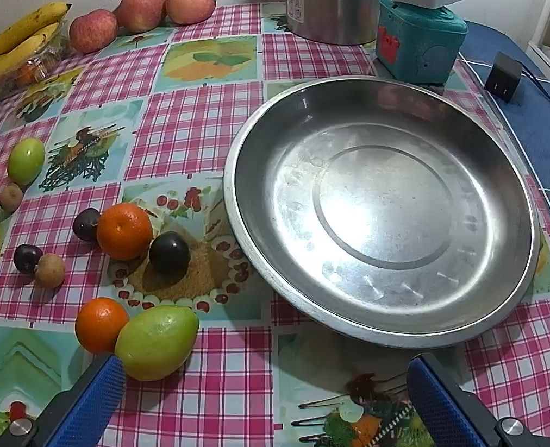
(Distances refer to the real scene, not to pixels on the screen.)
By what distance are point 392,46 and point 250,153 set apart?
21.1 cm

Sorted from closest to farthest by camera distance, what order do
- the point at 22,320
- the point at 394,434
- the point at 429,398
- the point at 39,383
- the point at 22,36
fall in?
1. the point at 429,398
2. the point at 394,434
3. the point at 39,383
4. the point at 22,320
5. the point at 22,36

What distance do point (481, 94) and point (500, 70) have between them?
41mm

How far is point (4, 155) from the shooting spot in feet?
1.01

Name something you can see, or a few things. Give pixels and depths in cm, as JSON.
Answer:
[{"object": "brown longan", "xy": [49, 270], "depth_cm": 19.9}, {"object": "green guava", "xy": [157, 342], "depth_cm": 16.1}, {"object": "orange", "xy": [101, 325], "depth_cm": 16.8}, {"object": "teal box", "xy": [420, 42], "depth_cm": 27.4}, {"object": "steel plate", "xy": [380, 208], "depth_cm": 24.0}]

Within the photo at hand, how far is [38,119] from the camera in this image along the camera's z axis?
331 mm

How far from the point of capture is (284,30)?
0.40m

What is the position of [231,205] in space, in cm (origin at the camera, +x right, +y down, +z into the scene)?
(-2.6, -1.1, 20.4)

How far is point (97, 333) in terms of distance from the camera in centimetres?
16.6

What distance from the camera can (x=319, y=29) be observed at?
36.1 centimetres

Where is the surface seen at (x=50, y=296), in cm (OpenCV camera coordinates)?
(-17.2, 5.2, 20.9)

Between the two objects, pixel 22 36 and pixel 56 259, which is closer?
pixel 56 259

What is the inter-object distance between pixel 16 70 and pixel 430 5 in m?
0.54

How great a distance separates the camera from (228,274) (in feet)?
0.71

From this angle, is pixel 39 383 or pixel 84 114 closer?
pixel 39 383

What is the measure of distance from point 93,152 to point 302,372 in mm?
272

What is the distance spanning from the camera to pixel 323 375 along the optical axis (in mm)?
176

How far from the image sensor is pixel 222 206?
0.24 meters
